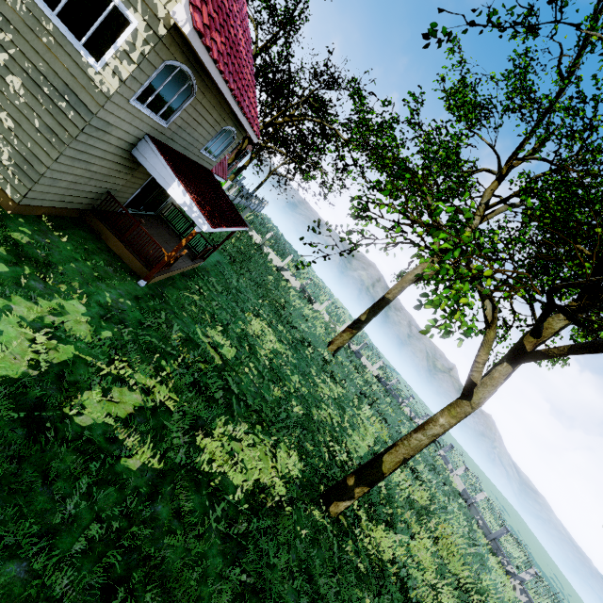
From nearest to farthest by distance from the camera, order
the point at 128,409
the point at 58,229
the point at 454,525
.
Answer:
1. the point at 128,409
2. the point at 58,229
3. the point at 454,525

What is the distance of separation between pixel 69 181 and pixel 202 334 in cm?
599

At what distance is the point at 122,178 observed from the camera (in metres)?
9.92

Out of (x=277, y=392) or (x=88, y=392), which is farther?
(x=277, y=392)

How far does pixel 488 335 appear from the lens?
1015cm

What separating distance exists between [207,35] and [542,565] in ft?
245

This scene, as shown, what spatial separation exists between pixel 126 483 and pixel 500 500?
84.4 meters

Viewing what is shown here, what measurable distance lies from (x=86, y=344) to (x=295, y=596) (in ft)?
24.4

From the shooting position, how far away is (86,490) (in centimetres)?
491

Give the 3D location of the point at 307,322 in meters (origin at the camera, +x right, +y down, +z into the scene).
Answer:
(0.50, 1.74, 24.73)

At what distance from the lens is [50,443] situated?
4879 millimetres

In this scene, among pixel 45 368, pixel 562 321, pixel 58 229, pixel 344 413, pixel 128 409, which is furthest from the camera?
pixel 344 413

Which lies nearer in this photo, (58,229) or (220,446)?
(220,446)

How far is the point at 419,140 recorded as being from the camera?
795 inches

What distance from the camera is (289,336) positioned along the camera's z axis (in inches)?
766

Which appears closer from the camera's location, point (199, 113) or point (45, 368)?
point (45, 368)

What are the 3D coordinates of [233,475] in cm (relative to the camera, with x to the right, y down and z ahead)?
(-173, 441, 765)

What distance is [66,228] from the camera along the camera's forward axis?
9.00 m

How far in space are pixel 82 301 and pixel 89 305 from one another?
188 millimetres

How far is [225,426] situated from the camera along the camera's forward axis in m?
8.58

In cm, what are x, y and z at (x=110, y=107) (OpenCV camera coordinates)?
(-452, -459, 714)

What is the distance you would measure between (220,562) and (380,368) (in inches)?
1562

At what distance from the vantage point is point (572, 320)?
7840mm
